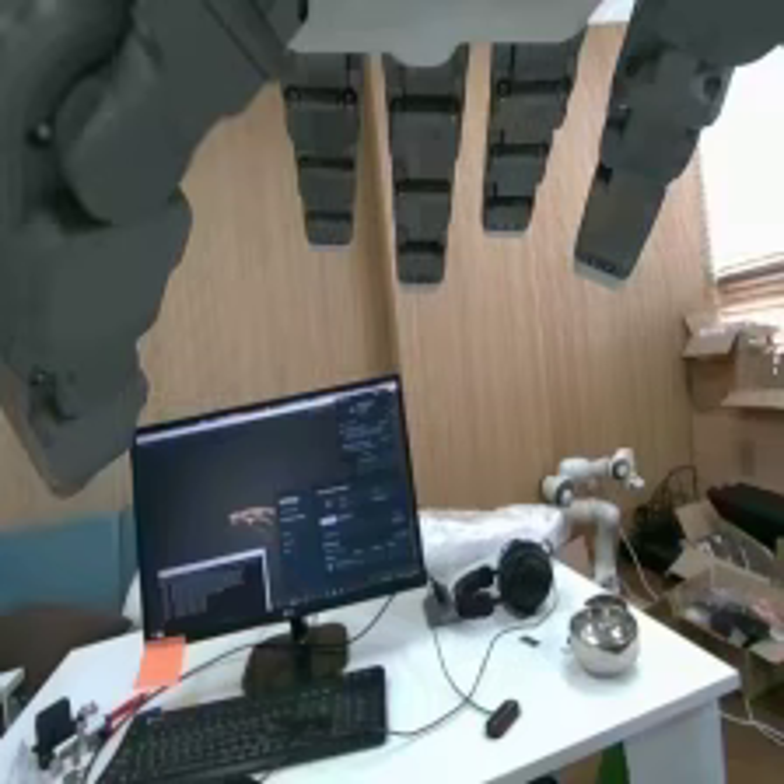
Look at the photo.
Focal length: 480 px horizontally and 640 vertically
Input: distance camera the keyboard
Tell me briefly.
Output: Estimated at 76.6 cm.
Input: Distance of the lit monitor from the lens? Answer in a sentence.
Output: Its depth is about 93.4 cm.
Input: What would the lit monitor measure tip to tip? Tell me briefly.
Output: Roughly 53.3 cm at its longest.
